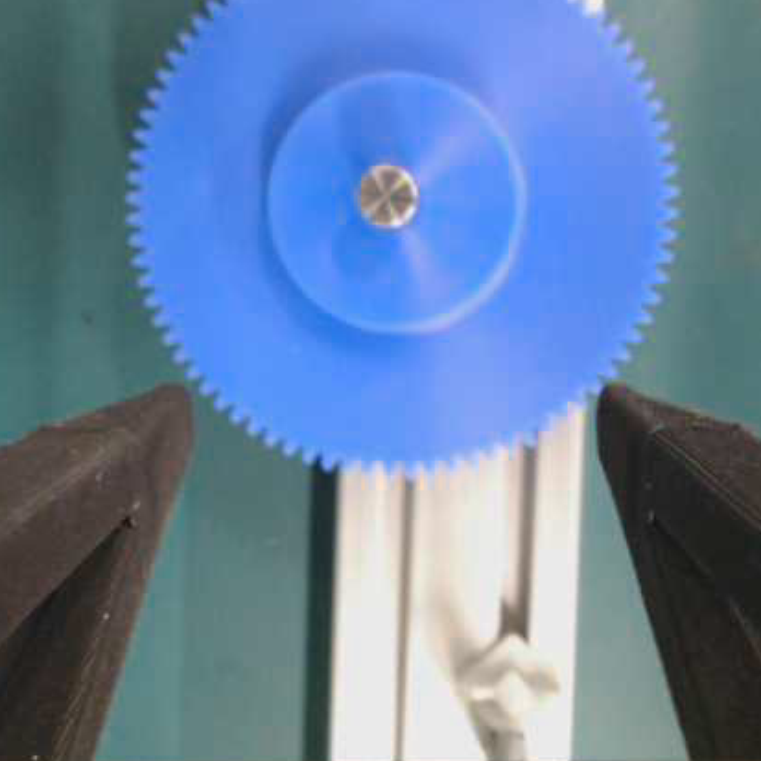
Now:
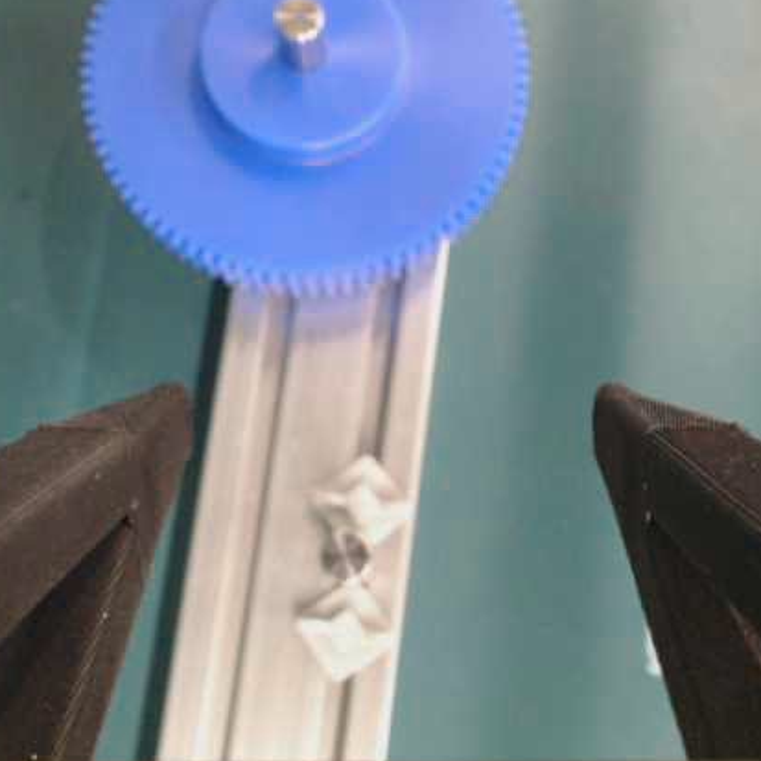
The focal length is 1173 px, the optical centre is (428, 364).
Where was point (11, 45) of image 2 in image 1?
[38, 136]
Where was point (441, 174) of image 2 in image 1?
[570, 336]
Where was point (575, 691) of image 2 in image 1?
out of view
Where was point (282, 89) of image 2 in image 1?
[368, 257]
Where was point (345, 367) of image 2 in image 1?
[470, 538]
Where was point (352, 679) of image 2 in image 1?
out of view
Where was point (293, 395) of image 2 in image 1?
[415, 573]
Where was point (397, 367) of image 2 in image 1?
[529, 535]
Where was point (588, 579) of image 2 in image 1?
out of view
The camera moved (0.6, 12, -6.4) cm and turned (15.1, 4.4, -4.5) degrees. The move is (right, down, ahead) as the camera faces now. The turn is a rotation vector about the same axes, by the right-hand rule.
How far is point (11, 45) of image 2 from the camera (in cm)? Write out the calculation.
Match in image 1: (38, 136)
Lens distortion: small
With the camera's turn undone = (38, 136) rotated by (-15.1, -4.4, 4.5) degrees = (-49, 412)
Disparity in y = 412 − 45 = 367 px
Pixels from centre = 412 − 364 = 48 px
Depth = (focal length × move down − pixels from centre × move ahead) / disparity = (1173 × 12 − 48 × (-6.4)) / 367 = (14076 − (-307.2)) / 367 = 14383.2 / 367 = 39.2 cm
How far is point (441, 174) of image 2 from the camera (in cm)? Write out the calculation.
Match in image 1: (570, 336)
Lens distortion: small
With the camera's turn undone = (570, 336) rotated by (-15.1, -4.4, 4.5) degrees = (471, 658)
Disparity in y = 658 − 174 = 484 px
Pixels from centre = 658 − 364 = 294 px
Depth = (focal length × move down − pixels from centre × move ahead) / disparity = (1173 × 12 − 294 × (-6.4)) / 484 = (14076 − (-1881.6)) / 484 = 15957.6 / 484 = 33.0 cm
